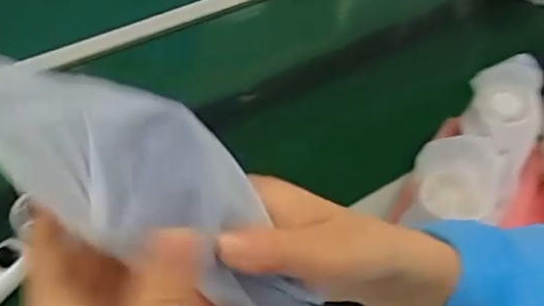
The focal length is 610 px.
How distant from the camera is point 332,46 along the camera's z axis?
974mm

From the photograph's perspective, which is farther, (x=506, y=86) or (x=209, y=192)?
(x=506, y=86)

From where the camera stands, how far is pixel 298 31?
95.5 cm

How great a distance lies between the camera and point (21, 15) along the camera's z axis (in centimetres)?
101.3

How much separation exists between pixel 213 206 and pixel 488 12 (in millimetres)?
864

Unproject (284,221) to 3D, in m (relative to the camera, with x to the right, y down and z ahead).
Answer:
(0.004, 0.032, 0.287)

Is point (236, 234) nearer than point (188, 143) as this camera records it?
No

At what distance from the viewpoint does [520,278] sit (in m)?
0.382

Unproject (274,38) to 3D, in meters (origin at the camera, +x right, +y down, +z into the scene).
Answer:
(-0.003, -0.171, 0.944)

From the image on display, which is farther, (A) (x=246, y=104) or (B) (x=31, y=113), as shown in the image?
(A) (x=246, y=104)

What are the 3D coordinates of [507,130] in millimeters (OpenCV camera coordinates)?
(216, -20, 634)

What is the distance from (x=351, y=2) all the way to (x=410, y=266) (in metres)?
0.731

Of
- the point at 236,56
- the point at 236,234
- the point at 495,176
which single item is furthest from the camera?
the point at 236,56

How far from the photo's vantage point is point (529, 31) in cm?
97.8

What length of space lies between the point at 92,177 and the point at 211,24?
0.719 meters

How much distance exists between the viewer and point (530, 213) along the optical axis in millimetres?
636

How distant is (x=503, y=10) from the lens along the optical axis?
101.8cm

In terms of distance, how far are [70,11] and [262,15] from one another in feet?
1.184

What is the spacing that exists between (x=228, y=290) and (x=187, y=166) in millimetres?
68

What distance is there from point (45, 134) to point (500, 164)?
442mm

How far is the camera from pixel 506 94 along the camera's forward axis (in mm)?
653

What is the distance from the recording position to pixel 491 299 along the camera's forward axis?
1.186 feet

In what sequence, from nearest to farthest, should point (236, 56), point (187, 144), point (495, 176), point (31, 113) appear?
point (31, 113) → point (187, 144) → point (495, 176) → point (236, 56)
